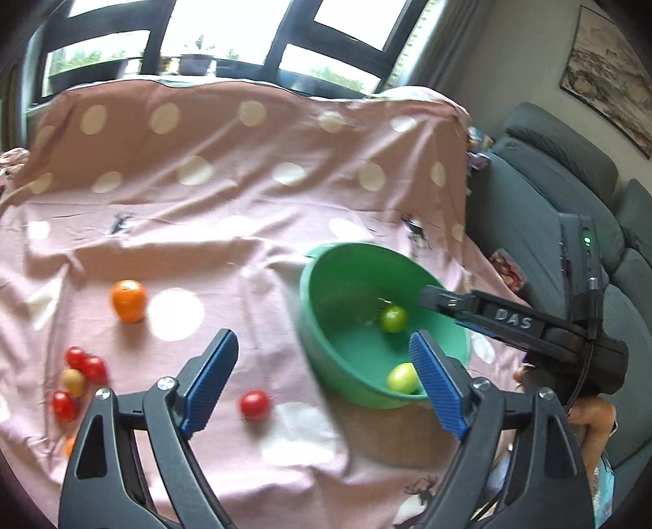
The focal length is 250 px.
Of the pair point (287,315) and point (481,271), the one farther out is point (481,271).
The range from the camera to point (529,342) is 10.1 cm.
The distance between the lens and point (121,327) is 20.0 cm.
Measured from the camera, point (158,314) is 23.2 cm away.
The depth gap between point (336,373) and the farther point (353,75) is 92.0 cm.
